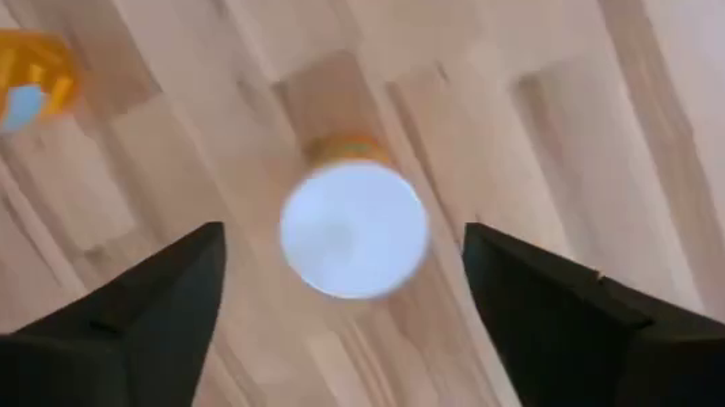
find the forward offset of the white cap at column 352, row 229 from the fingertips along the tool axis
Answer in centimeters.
2.3 centimeters

